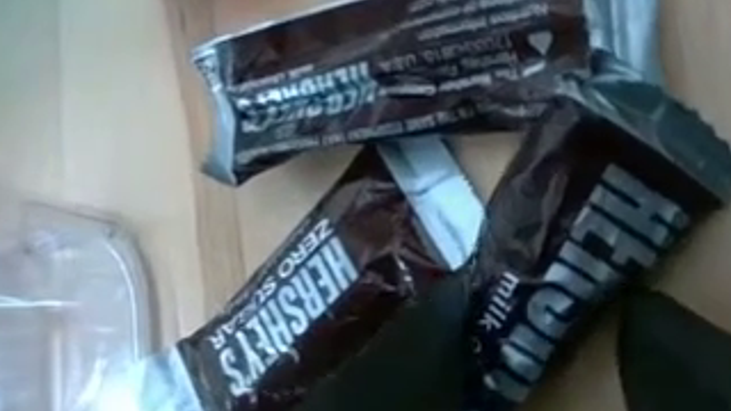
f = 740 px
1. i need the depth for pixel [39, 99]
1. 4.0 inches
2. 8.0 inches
2
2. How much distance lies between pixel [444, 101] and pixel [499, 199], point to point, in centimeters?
2.2 centimeters.
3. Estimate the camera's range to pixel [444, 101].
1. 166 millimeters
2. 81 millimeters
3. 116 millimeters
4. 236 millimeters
3
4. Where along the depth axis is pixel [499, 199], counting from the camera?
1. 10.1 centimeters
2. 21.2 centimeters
1
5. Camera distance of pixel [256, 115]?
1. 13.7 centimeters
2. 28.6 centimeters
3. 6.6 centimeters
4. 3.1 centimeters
1
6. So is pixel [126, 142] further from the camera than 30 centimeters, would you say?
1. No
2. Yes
1
